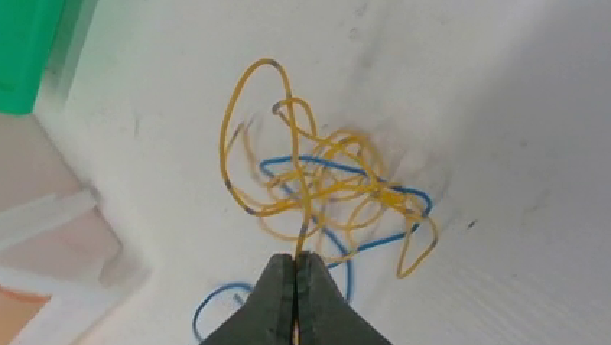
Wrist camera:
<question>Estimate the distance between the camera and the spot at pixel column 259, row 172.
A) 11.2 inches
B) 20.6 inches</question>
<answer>A)</answer>
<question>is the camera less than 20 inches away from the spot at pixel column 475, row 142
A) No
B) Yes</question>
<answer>B)</answer>
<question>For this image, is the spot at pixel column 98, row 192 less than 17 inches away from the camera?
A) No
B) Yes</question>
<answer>B)</answer>
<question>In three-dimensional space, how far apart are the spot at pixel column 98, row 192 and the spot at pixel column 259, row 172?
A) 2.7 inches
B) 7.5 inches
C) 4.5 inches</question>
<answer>C)</answer>
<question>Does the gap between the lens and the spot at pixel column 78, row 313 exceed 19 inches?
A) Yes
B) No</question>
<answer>B)</answer>
